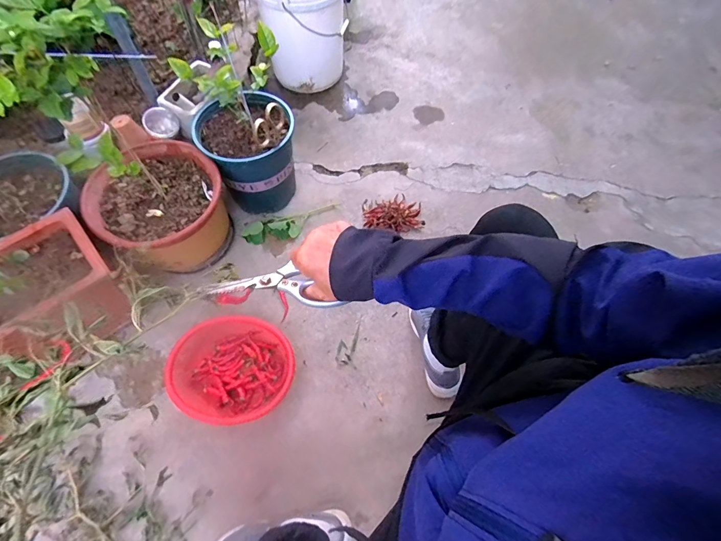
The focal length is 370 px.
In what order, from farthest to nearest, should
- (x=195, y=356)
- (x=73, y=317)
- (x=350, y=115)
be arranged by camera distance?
1. (x=350, y=115)
2. (x=195, y=356)
3. (x=73, y=317)

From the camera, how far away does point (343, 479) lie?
83.6 centimetres

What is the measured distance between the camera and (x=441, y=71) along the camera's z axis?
1.570 m

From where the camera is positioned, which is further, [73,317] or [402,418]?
[402,418]

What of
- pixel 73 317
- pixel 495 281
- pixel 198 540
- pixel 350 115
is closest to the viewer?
pixel 495 281

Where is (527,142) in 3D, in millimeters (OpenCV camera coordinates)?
(625, -479, 1382)

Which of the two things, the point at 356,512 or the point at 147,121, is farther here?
the point at 147,121

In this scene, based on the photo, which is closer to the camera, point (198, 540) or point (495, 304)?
point (495, 304)

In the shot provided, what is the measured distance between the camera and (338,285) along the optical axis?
0.411m

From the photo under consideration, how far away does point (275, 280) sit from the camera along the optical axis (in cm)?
46.1

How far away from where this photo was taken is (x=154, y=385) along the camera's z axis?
92.4 centimetres

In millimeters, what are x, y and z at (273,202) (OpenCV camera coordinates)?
(-269, -212, 1148)

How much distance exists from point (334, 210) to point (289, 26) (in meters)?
0.629

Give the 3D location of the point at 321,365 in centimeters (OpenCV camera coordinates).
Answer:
(-9.7, 24.0, 93.2)

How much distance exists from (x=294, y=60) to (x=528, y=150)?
0.916 metres

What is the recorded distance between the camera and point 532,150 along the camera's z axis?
4.476 ft

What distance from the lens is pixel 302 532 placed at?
679 mm

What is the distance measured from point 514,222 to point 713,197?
1.316 metres

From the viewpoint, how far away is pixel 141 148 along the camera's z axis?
987 mm

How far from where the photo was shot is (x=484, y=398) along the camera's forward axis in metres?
0.491

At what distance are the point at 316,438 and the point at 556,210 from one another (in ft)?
3.356

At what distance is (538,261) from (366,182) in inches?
36.85

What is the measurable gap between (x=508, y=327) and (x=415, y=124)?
1136 mm
